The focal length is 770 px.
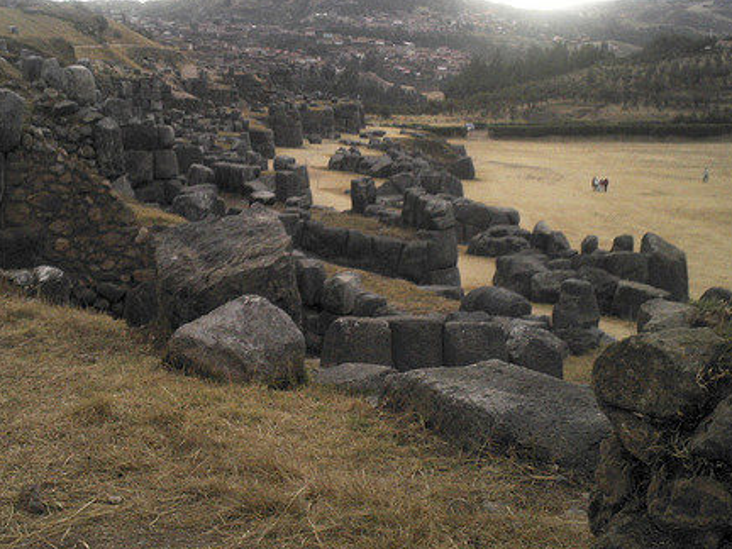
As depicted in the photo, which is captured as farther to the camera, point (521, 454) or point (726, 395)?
point (521, 454)

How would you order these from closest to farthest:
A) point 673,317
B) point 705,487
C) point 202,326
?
point 705,487, point 673,317, point 202,326

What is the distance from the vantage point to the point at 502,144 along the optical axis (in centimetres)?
5708

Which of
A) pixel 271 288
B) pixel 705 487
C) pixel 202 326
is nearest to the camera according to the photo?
pixel 705 487

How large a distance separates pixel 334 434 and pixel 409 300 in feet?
25.2

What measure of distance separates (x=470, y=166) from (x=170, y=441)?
35292 millimetres

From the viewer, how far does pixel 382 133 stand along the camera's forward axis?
5118 cm

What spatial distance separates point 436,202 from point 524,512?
14761mm

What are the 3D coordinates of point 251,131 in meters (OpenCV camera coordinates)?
(-5.81, -7.30, 38.74)

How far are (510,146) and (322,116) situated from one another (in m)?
14.7

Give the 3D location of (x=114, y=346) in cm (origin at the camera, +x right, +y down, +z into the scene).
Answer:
(-252, 71, 784)

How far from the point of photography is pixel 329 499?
4.52 metres

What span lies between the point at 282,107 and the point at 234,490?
4290 cm

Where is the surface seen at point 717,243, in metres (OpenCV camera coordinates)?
(11.92, -1.07, 25.60)

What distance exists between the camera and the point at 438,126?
62199 millimetres

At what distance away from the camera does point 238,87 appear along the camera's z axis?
5314 centimetres

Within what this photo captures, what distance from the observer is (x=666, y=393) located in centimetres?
314

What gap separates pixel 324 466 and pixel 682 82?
73.9 meters

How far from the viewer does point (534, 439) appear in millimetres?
5367

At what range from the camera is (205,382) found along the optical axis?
21.6ft

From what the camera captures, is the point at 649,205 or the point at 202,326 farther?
the point at 649,205

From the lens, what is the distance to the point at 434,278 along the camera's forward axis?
58.6 ft

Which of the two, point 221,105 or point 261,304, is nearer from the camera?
point 261,304
